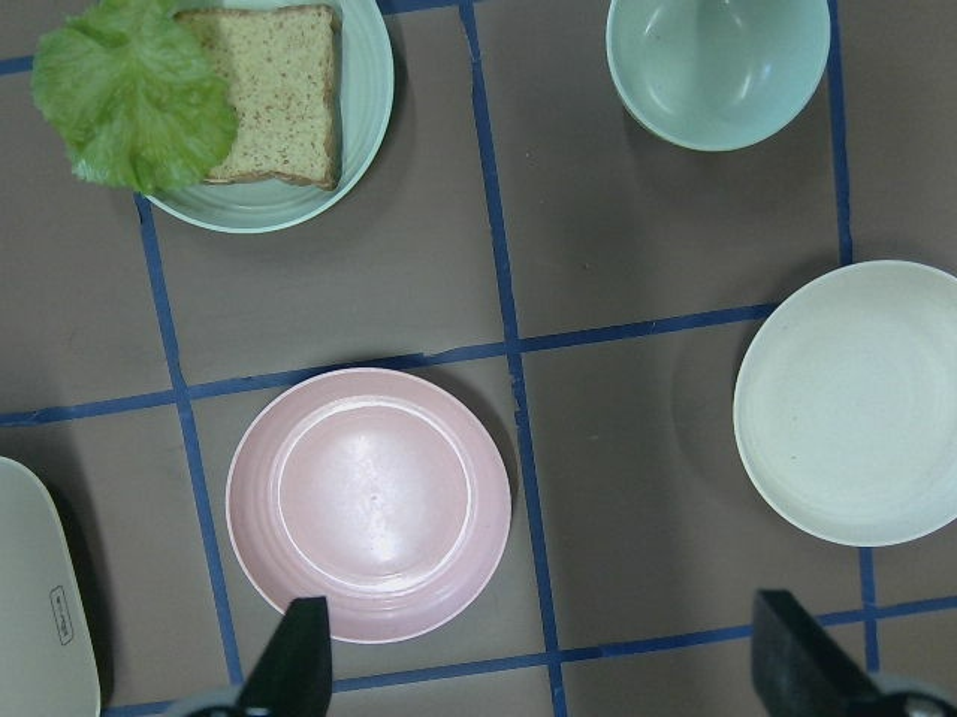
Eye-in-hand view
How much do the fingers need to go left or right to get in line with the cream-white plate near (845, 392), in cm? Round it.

It's 25 cm to the right.

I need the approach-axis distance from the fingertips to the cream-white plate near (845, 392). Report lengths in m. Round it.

Something like 0.34 m.

